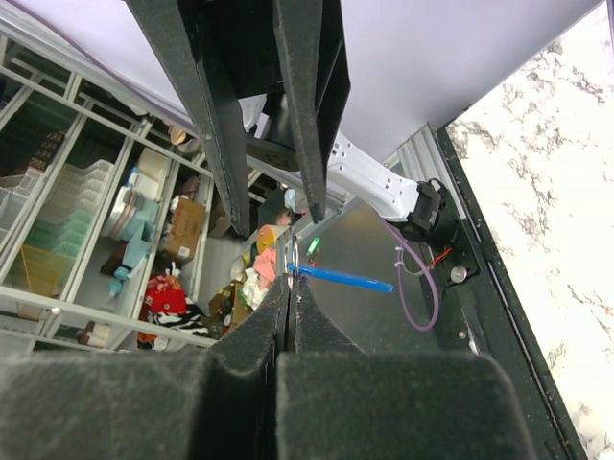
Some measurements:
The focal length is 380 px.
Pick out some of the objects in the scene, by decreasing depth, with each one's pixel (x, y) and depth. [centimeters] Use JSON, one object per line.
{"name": "brown cardboard box", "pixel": [189, 217], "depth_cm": 251.2}
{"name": "white plastic basket", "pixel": [100, 171], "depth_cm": 241.1}
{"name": "white plastic basket", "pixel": [64, 184], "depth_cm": 222.8}
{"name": "pink cloth", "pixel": [265, 264], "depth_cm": 219.9}
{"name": "white plastic basket", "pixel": [68, 196], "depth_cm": 219.4}
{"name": "zebra print cloth", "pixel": [190, 321], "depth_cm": 218.4}
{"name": "red bag", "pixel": [164, 294], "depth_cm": 208.4}
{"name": "metal shelf", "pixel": [78, 304], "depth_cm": 205.9}
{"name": "white plastic basket", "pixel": [26, 187], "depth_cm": 200.7}
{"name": "white plastic basket", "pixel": [11, 204], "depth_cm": 192.1}
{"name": "yellow plastic bin", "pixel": [35, 270], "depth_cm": 181.1}

